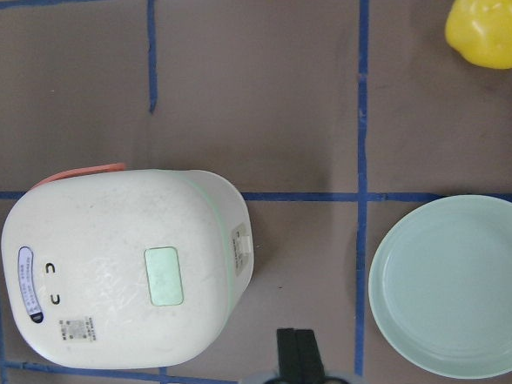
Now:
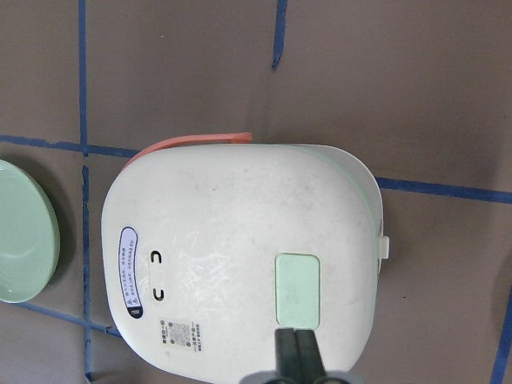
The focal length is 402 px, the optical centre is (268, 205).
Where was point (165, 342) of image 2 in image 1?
[65, 339]
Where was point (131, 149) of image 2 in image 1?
hidden
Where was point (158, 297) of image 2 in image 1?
[55, 301]
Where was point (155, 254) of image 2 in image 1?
[49, 266]
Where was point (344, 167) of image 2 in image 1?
[194, 181]
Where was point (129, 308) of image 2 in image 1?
[31, 316]
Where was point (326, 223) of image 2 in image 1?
[178, 221]
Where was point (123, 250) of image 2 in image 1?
[21, 267]
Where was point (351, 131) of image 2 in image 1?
[220, 157]
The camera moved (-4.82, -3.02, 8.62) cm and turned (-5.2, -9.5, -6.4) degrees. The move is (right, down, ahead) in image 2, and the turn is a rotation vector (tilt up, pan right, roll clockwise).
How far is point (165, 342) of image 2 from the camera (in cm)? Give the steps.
Same point in image 1: (65, 339)
Lens distortion: small
Without the rotation = (65, 339) rotated by (5.2, 9.5, 6.4) degrees = (136, 274)
Shift in y = 274 - 342 = -68 px
Pixels from centre = 274 - 205 = 69 px
Depth = (focal length * move down - pixels from centre * move ahead) / shift = (402 * (-3.02) - 69 * 8.62) / (-68) = (-1214.04 - 594.78) / (-68) = -1808.82 / (-68) = 26.6 cm
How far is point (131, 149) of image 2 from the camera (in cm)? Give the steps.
Same point in image 1: hidden, so can't triangulate
Estimated depth ≈ 47.4 cm
